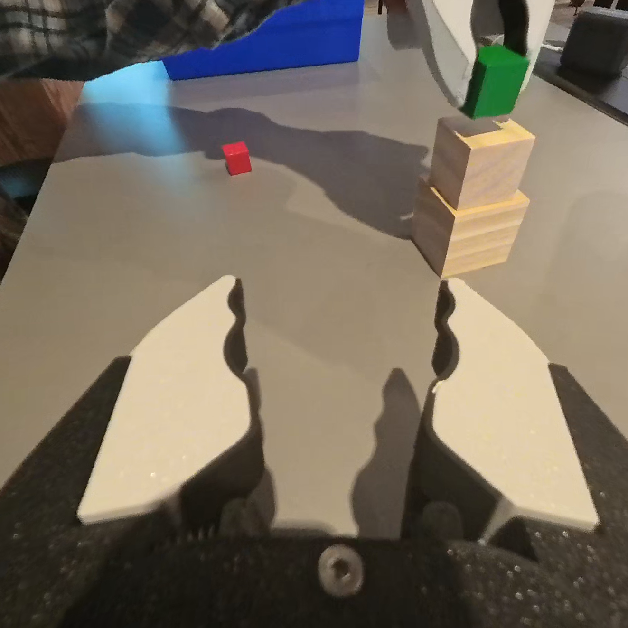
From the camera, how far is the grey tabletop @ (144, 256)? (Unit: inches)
11.6 in
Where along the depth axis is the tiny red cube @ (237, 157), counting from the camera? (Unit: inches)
13.7 in
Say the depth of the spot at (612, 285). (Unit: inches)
9.3 in
